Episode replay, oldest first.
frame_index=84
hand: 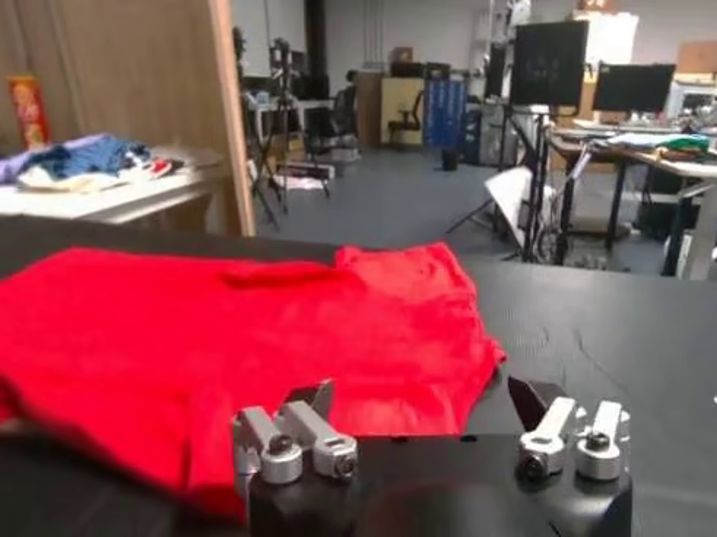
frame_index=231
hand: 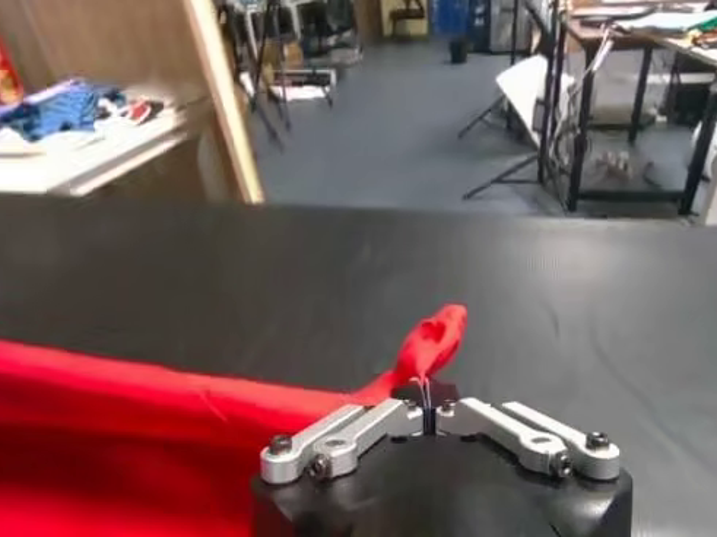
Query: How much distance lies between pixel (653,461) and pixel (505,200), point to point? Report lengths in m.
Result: 2.227
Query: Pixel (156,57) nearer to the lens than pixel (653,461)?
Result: Nope
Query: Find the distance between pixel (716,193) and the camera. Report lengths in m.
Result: 1.345
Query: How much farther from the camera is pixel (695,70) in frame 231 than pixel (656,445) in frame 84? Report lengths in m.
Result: 2.757
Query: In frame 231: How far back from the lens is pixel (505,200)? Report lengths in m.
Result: 2.369
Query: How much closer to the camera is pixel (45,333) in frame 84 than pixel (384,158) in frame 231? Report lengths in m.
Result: 2.706
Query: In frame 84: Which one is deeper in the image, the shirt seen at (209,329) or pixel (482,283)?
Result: pixel (482,283)
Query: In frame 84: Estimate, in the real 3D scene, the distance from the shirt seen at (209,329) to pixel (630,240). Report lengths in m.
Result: 3.481
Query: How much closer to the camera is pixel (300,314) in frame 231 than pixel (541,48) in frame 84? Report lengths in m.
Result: 1.531
